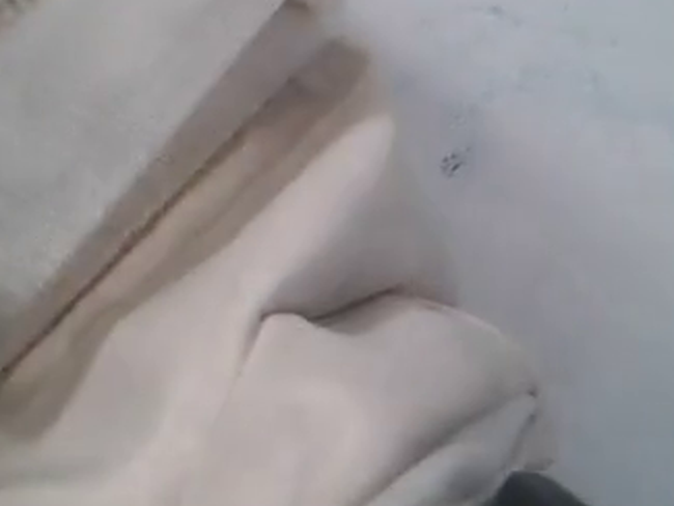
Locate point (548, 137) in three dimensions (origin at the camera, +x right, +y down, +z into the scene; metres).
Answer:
(0.065, -0.035, 0.332)

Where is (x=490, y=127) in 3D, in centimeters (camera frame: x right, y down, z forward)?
(4.7, -3.9, 32.9)

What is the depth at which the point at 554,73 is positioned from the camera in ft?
1.108

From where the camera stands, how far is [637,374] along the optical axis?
320 millimetres

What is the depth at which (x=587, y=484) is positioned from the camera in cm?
31.0

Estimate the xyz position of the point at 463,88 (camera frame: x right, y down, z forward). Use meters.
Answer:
(0.039, -0.051, 0.331)

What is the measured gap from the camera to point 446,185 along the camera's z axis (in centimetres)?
32.2

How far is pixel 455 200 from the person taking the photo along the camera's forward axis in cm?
32.1

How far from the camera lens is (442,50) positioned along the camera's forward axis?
1.089 ft

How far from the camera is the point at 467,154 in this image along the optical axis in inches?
12.82

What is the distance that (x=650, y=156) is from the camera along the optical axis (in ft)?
1.107

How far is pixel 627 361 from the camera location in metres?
0.321
